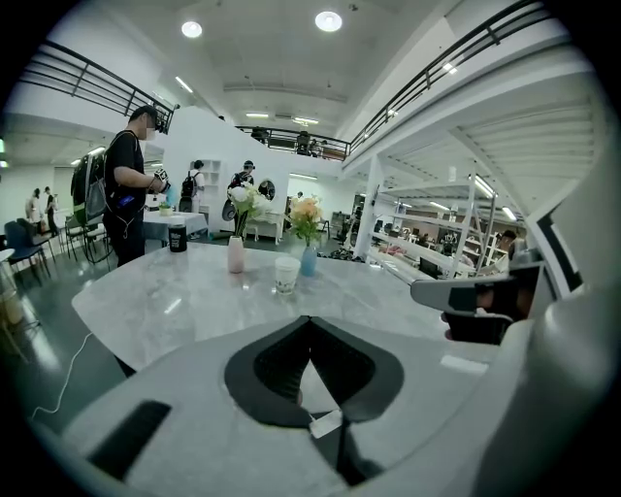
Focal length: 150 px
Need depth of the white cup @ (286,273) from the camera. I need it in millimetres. 392mm
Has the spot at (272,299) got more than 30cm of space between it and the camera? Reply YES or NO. YES
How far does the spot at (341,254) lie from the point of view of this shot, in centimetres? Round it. 298cm
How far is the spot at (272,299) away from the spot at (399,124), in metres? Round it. 3.04m
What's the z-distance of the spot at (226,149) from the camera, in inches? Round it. 116in
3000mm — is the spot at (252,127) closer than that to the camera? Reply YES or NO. NO
